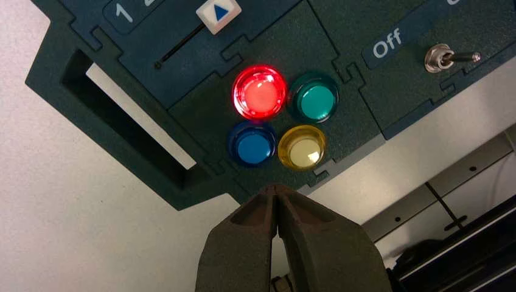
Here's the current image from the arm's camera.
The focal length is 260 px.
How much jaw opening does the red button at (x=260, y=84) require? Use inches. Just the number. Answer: 1.2
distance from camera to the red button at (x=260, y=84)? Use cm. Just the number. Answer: 14.9
